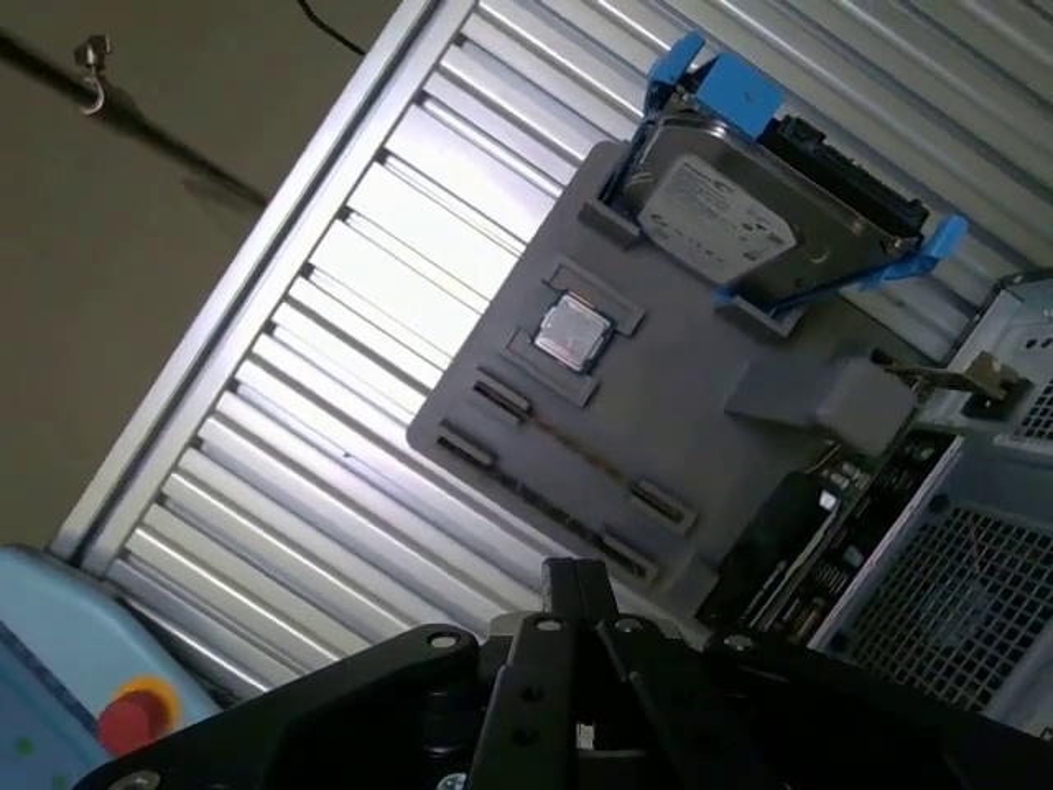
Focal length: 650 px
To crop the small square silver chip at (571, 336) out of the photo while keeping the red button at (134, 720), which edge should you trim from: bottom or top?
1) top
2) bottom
1) top
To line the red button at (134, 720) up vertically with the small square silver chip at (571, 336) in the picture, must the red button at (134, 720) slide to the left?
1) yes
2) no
2) no
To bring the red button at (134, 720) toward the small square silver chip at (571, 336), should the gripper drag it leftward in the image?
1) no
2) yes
1) no
